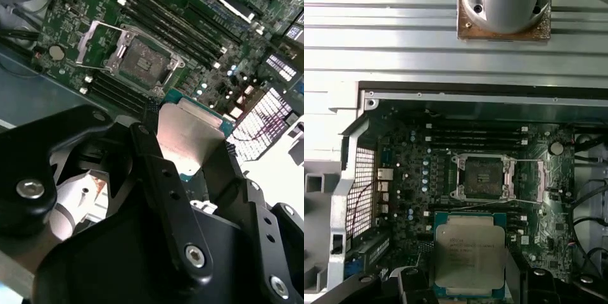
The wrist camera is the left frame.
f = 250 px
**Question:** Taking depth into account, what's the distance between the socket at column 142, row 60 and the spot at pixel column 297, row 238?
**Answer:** 322 mm.

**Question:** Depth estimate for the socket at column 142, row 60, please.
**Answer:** 362 mm.

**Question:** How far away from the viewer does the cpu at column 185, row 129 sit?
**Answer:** 144 mm.

